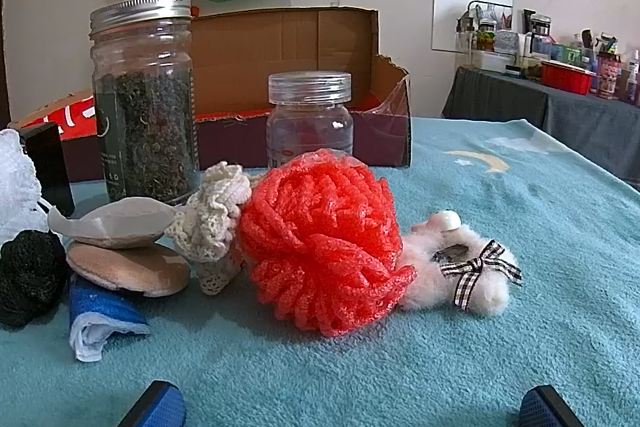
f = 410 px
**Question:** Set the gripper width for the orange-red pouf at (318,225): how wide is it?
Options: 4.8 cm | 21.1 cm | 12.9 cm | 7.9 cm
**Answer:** 4.8 cm

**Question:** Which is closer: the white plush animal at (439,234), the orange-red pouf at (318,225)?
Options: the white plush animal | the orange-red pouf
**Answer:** the orange-red pouf

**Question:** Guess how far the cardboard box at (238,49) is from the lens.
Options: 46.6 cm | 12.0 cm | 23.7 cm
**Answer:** 46.6 cm

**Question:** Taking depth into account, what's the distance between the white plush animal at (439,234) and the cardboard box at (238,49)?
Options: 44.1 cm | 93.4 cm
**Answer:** 44.1 cm

